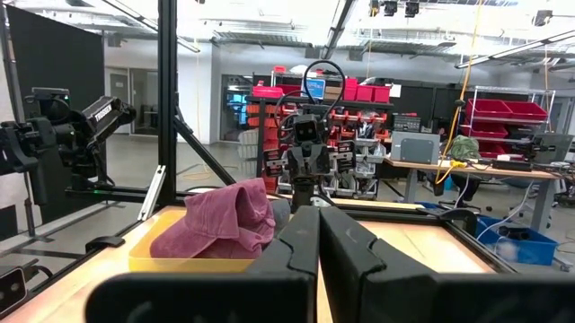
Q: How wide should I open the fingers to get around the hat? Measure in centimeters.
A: 9
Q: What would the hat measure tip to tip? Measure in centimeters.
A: 17
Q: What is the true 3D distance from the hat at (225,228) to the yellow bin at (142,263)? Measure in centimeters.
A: 12
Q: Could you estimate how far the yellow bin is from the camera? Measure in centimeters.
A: 38
